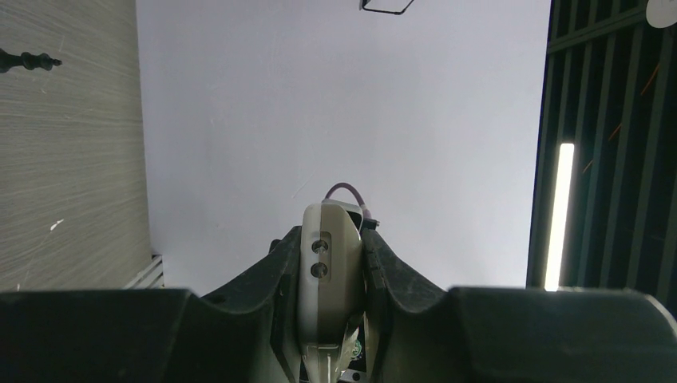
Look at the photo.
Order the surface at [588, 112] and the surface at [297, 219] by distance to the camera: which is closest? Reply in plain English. That would be the surface at [297, 219].
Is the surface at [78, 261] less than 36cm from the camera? no
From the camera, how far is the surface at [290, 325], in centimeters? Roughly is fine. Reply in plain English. I'd say 9cm.
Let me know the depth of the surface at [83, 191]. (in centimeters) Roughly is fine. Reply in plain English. Somewhere near 50cm.
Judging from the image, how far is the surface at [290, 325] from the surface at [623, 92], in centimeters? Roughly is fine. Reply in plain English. Approximately 277cm.
